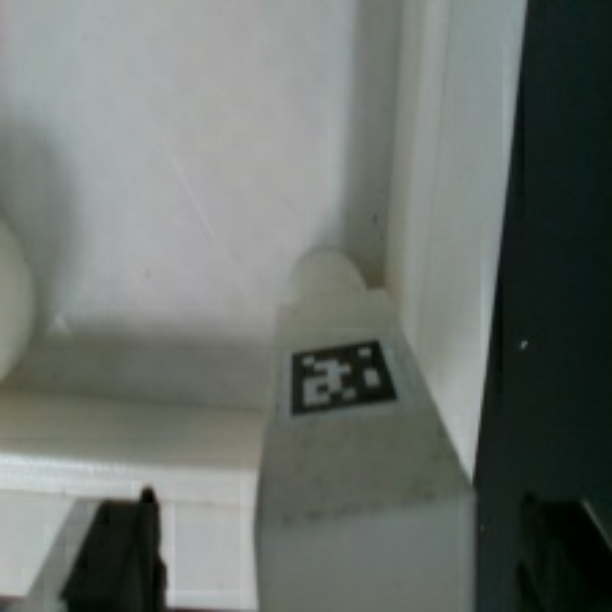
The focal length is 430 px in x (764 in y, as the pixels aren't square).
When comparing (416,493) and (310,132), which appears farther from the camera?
(310,132)

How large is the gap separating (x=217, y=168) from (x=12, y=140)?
0.06 m

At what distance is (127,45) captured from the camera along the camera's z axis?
0.440ft

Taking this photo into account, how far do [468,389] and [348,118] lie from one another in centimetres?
6.1

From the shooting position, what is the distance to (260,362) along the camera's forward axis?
15.3cm

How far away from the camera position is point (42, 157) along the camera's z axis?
0.14 m

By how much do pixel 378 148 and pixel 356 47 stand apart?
19mm

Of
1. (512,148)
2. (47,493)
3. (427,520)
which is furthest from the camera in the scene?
(512,148)

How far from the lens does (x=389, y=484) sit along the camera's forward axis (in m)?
0.06

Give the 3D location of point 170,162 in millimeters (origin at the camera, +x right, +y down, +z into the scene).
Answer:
(-45, -25, 140)

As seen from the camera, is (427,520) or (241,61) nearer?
(427,520)

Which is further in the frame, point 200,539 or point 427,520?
point 200,539

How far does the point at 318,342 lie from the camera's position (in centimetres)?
10.3

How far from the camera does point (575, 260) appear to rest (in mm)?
157

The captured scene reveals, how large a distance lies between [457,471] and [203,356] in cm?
10.5

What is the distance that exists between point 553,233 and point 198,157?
124mm

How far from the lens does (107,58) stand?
0.441 feet

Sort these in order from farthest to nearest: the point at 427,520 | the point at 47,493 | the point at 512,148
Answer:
the point at 512,148
the point at 47,493
the point at 427,520

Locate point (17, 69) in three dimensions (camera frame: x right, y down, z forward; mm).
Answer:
(-91, -40, 133)

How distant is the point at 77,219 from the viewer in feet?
0.47

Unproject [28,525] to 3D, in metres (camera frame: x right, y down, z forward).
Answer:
(-0.084, 0.038, 0.129)

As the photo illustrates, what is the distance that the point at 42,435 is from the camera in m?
0.13
